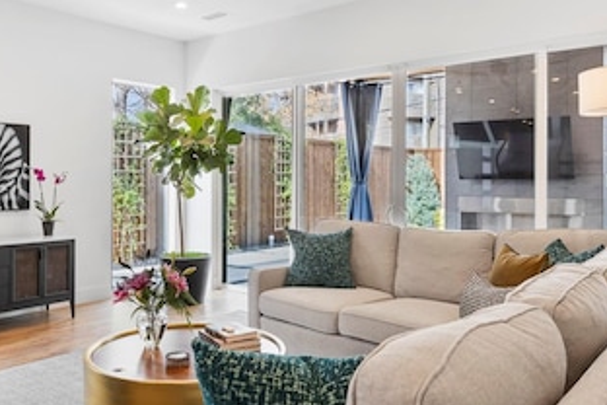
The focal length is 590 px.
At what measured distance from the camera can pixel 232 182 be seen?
6.49 metres

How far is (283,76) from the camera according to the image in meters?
5.84

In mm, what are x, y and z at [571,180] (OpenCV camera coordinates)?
(1874, -165, 4304)

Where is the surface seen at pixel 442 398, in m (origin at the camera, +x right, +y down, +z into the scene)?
(0.19, 0.27, 0.84)

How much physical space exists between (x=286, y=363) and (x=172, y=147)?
455 cm

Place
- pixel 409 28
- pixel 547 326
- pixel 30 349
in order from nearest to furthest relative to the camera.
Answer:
pixel 547 326
pixel 30 349
pixel 409 28

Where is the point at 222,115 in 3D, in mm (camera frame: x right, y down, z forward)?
(-917, -970, 6469)

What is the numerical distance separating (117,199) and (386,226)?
3114 mm

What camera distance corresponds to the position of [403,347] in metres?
0.93

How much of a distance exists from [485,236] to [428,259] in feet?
1.22

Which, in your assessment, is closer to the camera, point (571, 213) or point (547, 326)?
point (547, 326)

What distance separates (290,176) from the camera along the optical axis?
605 cm

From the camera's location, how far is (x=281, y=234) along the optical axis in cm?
632

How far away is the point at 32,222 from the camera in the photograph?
17.1 ft

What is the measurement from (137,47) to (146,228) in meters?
1.96

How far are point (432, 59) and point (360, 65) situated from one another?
689 millimetres

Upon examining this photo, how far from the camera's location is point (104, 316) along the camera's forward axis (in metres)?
5.03

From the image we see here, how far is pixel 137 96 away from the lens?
6.20 m

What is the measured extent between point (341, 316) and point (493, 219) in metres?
1.82

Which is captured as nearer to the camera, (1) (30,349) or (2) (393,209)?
(1) (30,349)

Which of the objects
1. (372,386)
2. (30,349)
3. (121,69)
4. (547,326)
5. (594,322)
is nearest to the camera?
(372,386)

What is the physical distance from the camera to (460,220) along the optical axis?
489 cm

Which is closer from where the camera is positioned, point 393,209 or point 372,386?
point 372,386
